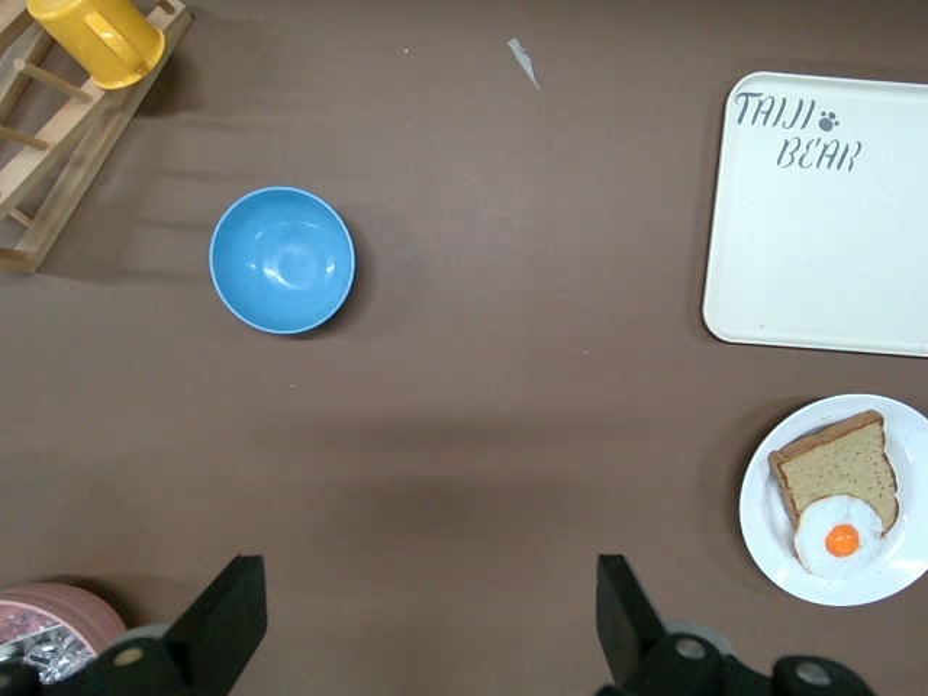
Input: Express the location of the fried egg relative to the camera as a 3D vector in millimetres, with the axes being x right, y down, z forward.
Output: (370, 175, 556)
